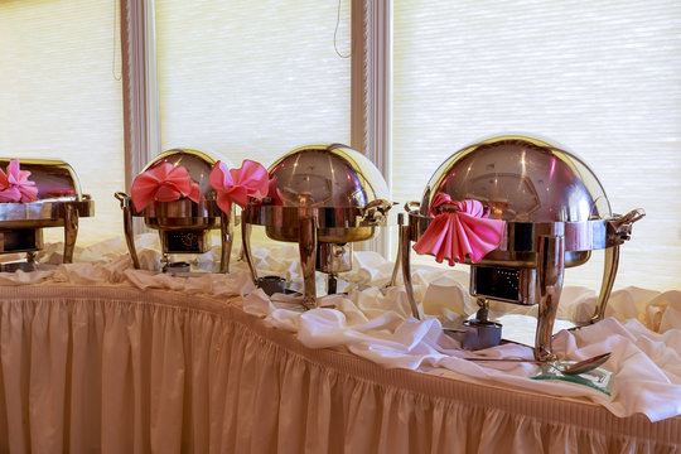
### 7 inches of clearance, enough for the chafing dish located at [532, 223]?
no

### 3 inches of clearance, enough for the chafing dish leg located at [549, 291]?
yes

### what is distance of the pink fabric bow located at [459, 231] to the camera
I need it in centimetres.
Maybe 148.3 centimetres.

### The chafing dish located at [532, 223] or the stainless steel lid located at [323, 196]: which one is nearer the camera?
The chafing dish is in front.

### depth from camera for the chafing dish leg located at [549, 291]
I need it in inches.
58.6 inches.

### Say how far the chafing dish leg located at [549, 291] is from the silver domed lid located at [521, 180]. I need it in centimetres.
It comes to 23.3 centimetres.

